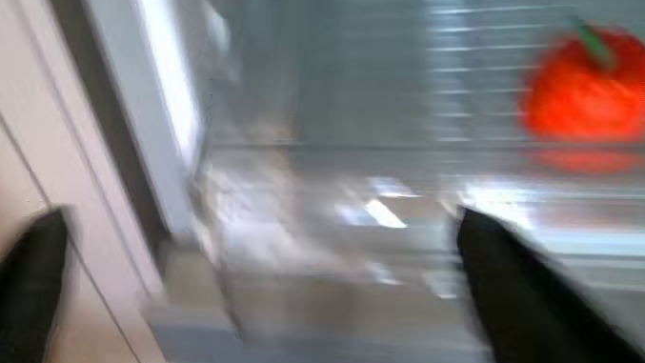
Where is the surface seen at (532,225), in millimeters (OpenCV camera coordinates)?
(131, 29, 419)

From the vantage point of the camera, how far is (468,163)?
42.2cm

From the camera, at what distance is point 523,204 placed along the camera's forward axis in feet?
1.367

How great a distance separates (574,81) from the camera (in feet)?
1.329

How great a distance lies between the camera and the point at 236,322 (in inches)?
17.11

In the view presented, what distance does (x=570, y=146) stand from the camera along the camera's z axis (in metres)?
0.419

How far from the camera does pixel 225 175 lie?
16.48 inches

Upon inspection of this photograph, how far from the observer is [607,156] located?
0.418 m

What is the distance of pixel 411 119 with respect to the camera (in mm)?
430

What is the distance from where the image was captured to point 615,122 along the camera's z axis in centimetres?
40.9
